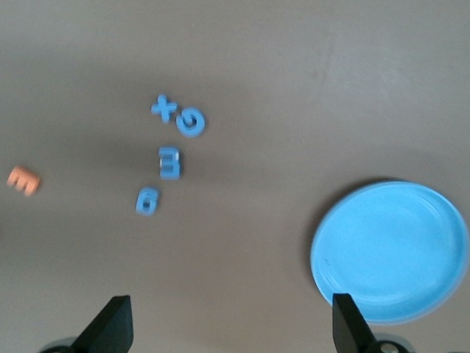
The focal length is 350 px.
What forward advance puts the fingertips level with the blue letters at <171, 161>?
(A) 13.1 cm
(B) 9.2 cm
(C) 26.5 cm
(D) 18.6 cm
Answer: (C)
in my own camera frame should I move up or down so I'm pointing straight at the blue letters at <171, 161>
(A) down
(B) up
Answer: (B)
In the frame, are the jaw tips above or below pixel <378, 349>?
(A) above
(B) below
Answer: (A)
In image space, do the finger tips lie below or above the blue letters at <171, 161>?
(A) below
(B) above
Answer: (A)
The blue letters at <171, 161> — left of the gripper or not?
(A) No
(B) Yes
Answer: (B)
